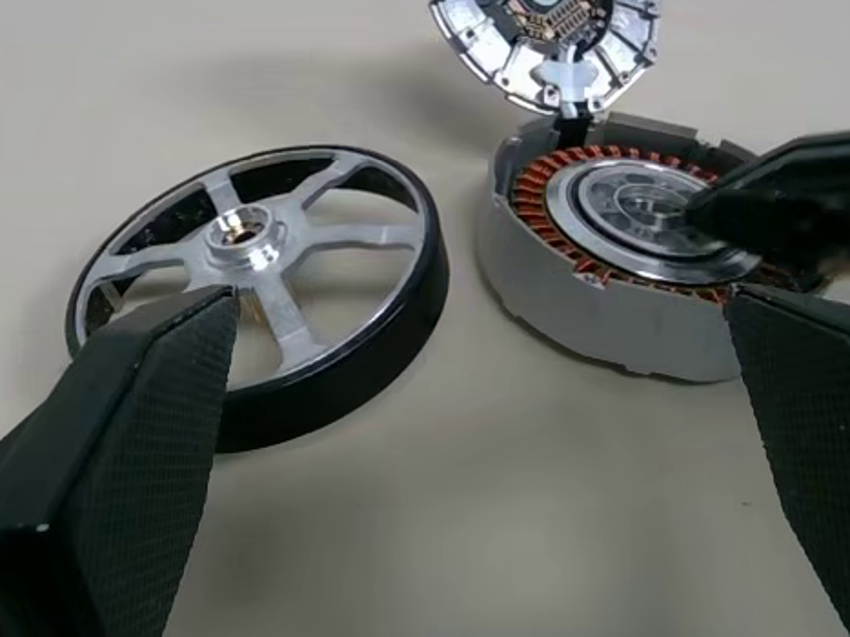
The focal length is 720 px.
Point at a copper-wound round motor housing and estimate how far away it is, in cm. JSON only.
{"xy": [630, 297], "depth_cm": 15.7}
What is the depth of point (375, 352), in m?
0.13
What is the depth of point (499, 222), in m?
0.18
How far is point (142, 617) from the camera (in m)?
0.07
